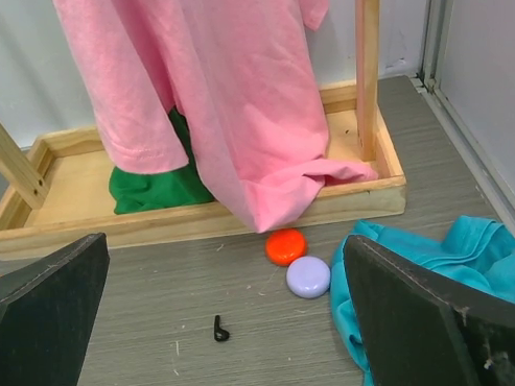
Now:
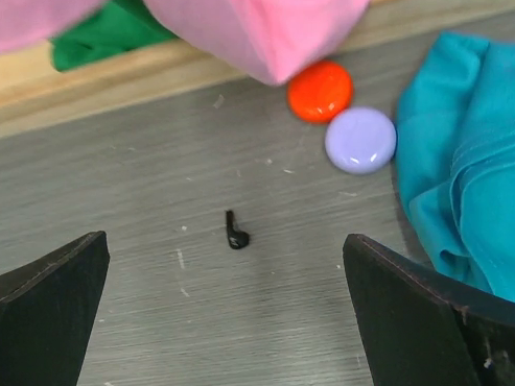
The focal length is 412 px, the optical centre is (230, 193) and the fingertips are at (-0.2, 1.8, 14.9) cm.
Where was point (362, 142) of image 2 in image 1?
[309, 276]
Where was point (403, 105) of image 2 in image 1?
[335, 256]
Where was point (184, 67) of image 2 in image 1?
[202, 221]
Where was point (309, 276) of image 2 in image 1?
[268, 364]
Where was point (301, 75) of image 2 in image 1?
[275, 234]
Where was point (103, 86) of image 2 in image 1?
[147, 226]
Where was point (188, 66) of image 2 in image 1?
[204, 221]
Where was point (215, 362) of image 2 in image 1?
out of view
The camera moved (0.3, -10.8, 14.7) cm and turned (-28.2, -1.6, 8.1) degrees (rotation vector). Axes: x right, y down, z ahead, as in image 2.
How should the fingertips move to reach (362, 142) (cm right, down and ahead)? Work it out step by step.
Match in image 1: (309, 276)
Lens distortion: small
With the camera's turn undone = (309, 276) rotated by (28.2, 1.6, -8.1) degrees = (320, 55)
Parallax in y = 55 − 142 = -87 px
Pixels from centre = 55 − 193 = -138 px
Depth = (focal length × move down − pixels from centre × move ahead) ÷ parallax = (412 × (-10.8) − (-138) × 14.7) ÷ (-87) = (-4449.6 − (-2028.6)) ÷ (-87) = -2421 ÷ (-87) = 27.8 cm
Right of the camera = (x − centre x) × depth ÷ focal length = (362 − 230) × 27.8 ÷ 412 = 8.9 cm
Down from the camera = (y − centre y) × depth ÷ focal length = (142 − 193) × 27.8 ÷ 412 = -3.4 cm
Offset = (right, down, depth) − fingertips = (8.9, -3.4, 27.8) − (-0.2, 1.8, 14.9) = (9.1, -5.2, 12.9) cm
Between the fingers? no
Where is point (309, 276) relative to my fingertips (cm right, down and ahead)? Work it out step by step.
Match in image 1: (268, 364)
Lens distortion: small
With the camera's turn undone = (268, 364) rotated by (28.2, 1.6, -8.1) degrees = (285, 146)
Parallax in y = 146 − 276 = -130 px
Pixels from centre = 146 − 193 = -47 px
Depth = (focal length × move down − pixels from centre × move ahead) ÷ parallax = (412 × (-10.8) − (-47) × 14.7) ÷ (-130) = (-4449.6 − (-690.9)) ÷ (-130) = -3758.7 ÷ (-130) = 28.9 cm
Right of the camera = (x − centre x) × depth ÷ focal length = (309 − 230) × 28.9 ÷ 412 = 5.5 cm
Down from the camera = (y − centre y) × depth ÷ focal length = (276 − 193) × 28.9 ÷ 412 = 5.8 cm
Offset = (right, down, depth) − fingertips = (5.5, 5.8, 28.9) − (-0.2, 1.8, 14.9) = (5.7, 4.0, 14.0) cm
Between the fingers? no
